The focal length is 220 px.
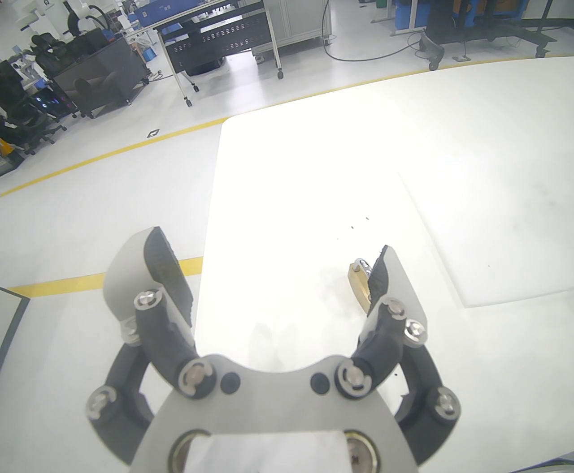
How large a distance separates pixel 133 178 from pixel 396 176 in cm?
204.7

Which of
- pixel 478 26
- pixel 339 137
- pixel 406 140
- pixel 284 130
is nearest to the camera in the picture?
pixel 406 140

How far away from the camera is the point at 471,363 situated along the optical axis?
178 mm

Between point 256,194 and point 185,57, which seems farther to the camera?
point 185,57

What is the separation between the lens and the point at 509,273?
8.00 inches

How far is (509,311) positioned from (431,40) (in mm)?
2600

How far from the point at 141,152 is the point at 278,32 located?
2.038 metres

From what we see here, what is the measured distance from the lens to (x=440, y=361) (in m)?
0.186

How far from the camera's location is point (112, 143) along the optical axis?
7.371 feet

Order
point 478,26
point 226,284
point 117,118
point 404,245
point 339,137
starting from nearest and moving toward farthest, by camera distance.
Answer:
point 404,245 → point 226,284 → point 339,137 → point 478,26 → point 117,118

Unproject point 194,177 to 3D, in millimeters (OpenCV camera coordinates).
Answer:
(-614, -431, 1552)

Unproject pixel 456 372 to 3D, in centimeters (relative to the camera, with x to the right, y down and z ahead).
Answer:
(15.8, 12.1, 17.8)

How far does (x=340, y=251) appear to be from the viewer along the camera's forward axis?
0.262 metres

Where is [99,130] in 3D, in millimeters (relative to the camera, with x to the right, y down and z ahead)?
(-2288, -1347, 2590)

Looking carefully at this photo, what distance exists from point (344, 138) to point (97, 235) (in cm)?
180.0

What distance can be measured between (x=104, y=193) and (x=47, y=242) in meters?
0.578

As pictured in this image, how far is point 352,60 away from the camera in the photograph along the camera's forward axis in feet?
6.789

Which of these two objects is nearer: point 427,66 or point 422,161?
point 422,161

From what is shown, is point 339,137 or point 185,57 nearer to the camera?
point 339,137

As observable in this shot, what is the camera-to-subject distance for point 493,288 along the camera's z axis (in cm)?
20.1

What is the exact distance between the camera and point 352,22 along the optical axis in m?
2.775

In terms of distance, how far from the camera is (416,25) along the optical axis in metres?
2.211

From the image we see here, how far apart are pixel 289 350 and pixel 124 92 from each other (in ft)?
12.785
